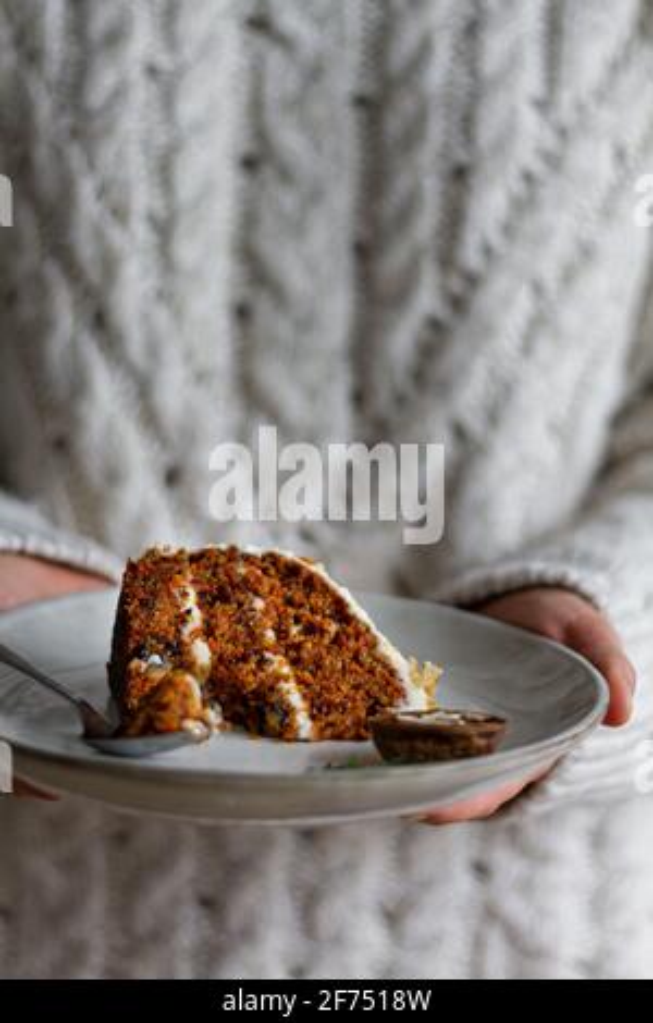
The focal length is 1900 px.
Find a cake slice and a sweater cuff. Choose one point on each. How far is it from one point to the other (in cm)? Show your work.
Cake slice: pixel (253, 647), depth ~ 67.9 cm
Sweater cuff: pixel (523, 580), depth ~ 70.9 cm
Gap across the image ~ 10.2 cm
Depth gap = 70.9 - 67.9 = 3.0 cm
Distance = sqrt(gap across the image**2 + depth gap**2) = sqrt(10.2**2 + 3.0**2) = 10.6 cm
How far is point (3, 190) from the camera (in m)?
0.729
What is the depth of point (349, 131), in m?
0.732
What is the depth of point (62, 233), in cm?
72.7
